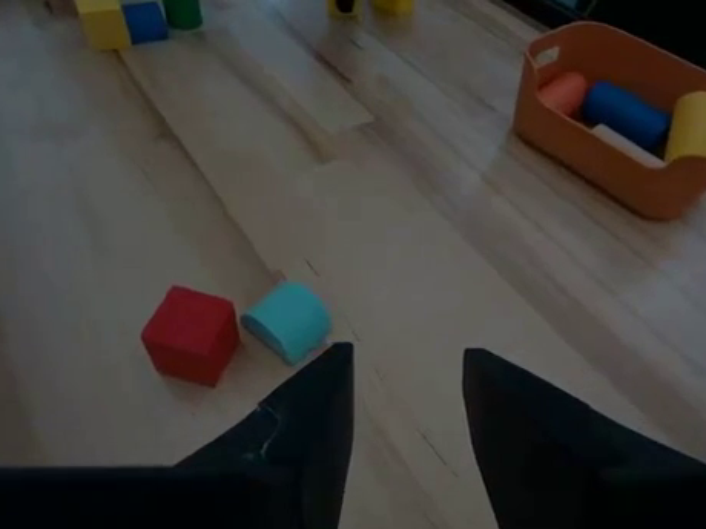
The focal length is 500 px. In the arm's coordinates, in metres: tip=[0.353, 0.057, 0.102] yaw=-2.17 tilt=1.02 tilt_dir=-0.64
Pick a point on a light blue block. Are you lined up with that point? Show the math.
Light blue block: at (289, 321)
Spot straight below the gripper: (375, 505)
Error right in the picture ≈ -0.041 m
Error up in the picture ≈ 0.078 m
Picture right, in the arm's axes = (cos(yaw), sin(yaw)) = (cos(-2.17), sin(-2.17)) = (-0.564, -0.826)
Picture up, in the arm's axes = (-sin(yaw), cos(yaw)) = (0.826, -0.564)
Move = error right × picture right + error up × picture up = -0.041 × (-0.564, -0.826) + 0.078 × (0.826, -0.564) = (0.088, -0.010) m
Target = tip + move = (0.353, 0.057) + (0.088, -0.010) = (0.441, 0.047) m
Length of the move = √(0.088² + (-0.010)²) = 0.089 m
Lined up (within 0.02 m)? 0.089 ≥ 0.02, so no
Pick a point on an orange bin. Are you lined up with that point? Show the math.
Orange bin: at (593, 48)
Spot straight below the gripper: (375, 505)
Error right in the picture ≈ 0.169 m
Error up in the picture ≈ 0.322 m
Picture right, in the arm's axes = (cos(yaw), sin(yaw)) = (cos(-2.17), sin(-2.17)) = (-0.564, -0.826)
Picture up, in the arm's axes = (-sin(yaw), cos(yaw)) = (0.826, -0.564)
Move = error right × picture right + error up × picture up = 0.169 × (-0.564, -0.826) + 0.322 × (0.826, -0.564) = (0.171, -0.321) m
Target = tip + move = (0.353, 0.057) + (0.171, -0.321) = (0.524, -0.264) m
Length of the move = √(0.171² + (-0.321)²) = 0.364 m
Lined up (within 0.02 m)? 0.364 ≥ 0.02, so no
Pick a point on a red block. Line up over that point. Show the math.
Red block: at (189, 335)
Spot straight below the gripper: (375, 505)
Error right in the picture ≈ -0.081 m
Error up in the picture ≈ 0.060 m
Picture right, in the arm's axes = (cos(yaw), sin(yaw)) = (cos(-2.17), sin(-2.17)) = (-0.564, -0.826)
Picture up, in the arm's axes = (-sin(yaw), cos(yaw)) = (0.826, -0.564)
Move = error right × picture right + error up × picture up = -0.081 × (-0.564, -0.826) + 0.060 × (0.826, -0.564) = (0.095, 0.033) m
Target = tip + move = (0.353, 0.057) + (0.095, 0.033) = (0.448, 0.090) m
Length of the move = √(0.095² + 0.033²) = 0.101 m
Lined up already (within 0.02 m)? 0.101 ≥ 0.02, so no
